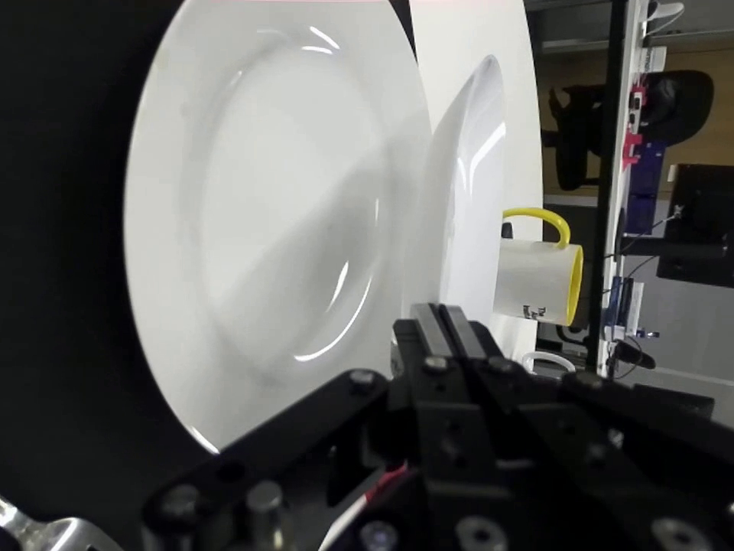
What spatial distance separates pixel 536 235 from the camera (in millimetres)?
794

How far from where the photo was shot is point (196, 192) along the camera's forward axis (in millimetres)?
198

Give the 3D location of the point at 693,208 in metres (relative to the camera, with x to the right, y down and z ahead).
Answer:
(1.326, -0.273, 2.219)

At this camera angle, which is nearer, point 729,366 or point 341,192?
point 341,192

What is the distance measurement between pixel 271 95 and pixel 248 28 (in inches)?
1.26

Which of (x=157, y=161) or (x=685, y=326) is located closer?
(x=157, y=161)

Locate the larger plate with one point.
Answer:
[288, 190]

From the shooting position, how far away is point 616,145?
2.03m

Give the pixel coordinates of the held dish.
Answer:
(475, 199)

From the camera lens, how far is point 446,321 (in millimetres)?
163

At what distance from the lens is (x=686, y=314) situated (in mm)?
4143

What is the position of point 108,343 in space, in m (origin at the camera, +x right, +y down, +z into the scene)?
(-0.090, 0.024, 0.178)

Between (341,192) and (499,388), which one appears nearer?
(499,388)

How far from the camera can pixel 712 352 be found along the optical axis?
4.21 meters

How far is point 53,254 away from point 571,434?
5.92 inches

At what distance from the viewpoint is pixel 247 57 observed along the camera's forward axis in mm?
210

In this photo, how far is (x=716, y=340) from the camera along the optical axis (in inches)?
163.51

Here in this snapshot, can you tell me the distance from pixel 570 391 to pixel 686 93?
128.77 inches

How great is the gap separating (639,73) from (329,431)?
2290 mm
